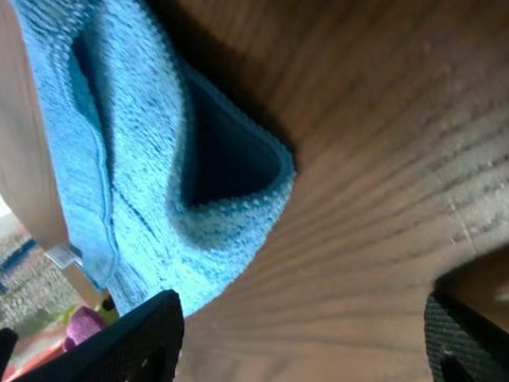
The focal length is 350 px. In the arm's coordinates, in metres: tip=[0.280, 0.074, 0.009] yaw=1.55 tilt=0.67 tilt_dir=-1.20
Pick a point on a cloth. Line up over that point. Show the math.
Cloth: at (156, 239)
Where the gripper would land: (344, 261)
Gap right in the picture: about -0.110 m
Gap up in the picture: about -0.051 m, ignoring height (the point only appears above the landing spot because of the viewpoint)
Picture right, in the arm's axes = (cos(yaw), sin(yaw)) = (cos(1.55), sin(1.55)) = (0.021, 1.000)
Picture up, in the arm's axes = (-sin(yaw), cos(yaw)) = (-1.000, 0.021)
Move = gap right * picture right + gap up * picture up = -0.110 * (0.021, 1.000) + (-0.051) * (-1.000, 0.021) = (0.049, -0.111) m
Goal = tip + move = (0.280, 0.074) + (0.049, -0.111) = (0.329, -0.037) m
Length of the move = sqrt(0.049^2 + (-0.111)^2) = 0.121 m
Lined up to begin with (within 0.02 m)? 0.121 >= 0.02, so no
